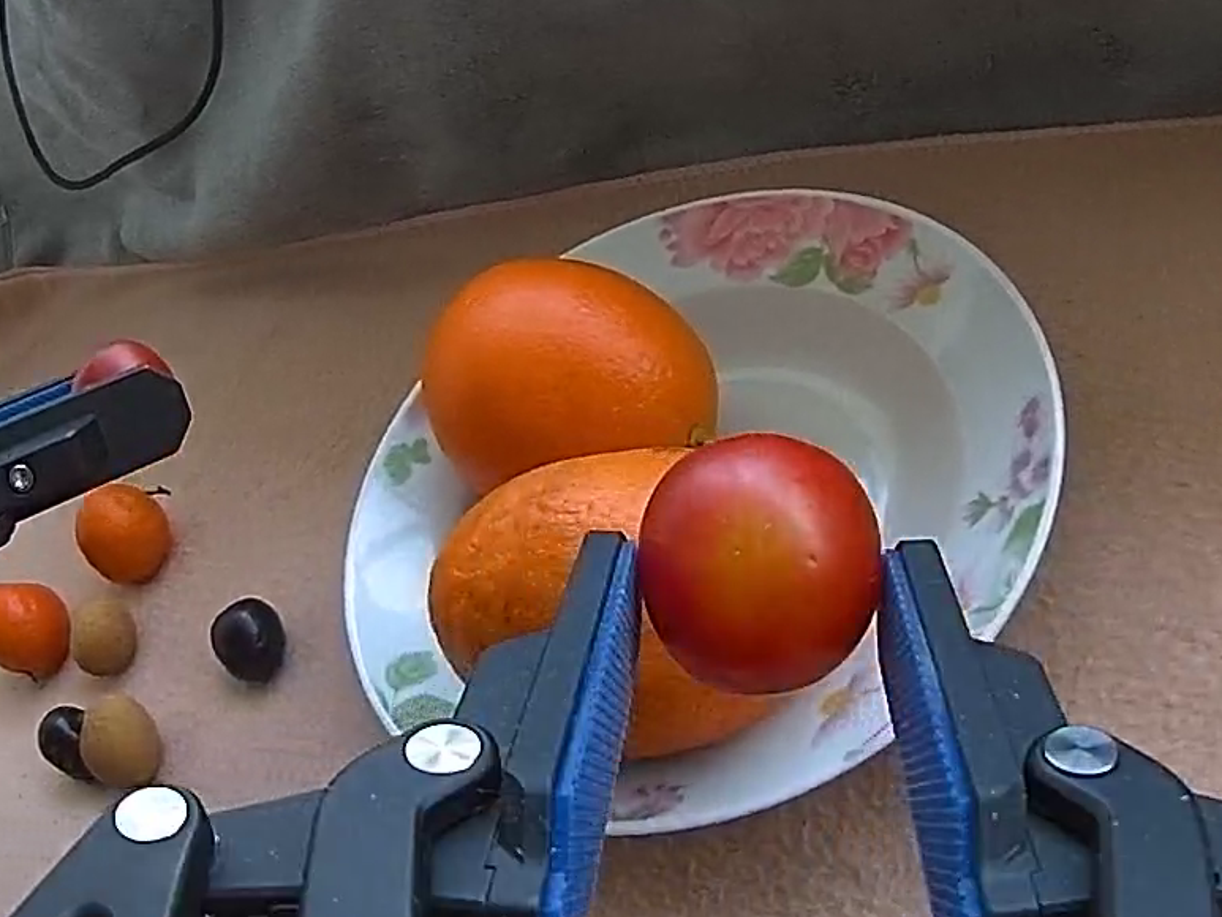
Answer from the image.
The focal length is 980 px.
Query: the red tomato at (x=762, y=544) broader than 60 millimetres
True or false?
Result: false
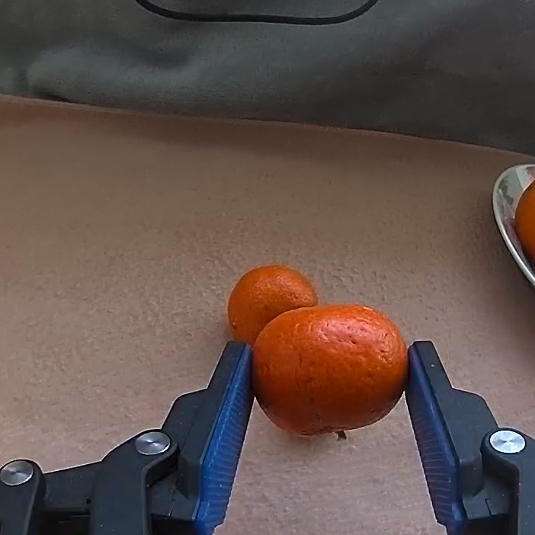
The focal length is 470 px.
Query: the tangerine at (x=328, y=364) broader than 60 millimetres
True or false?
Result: false
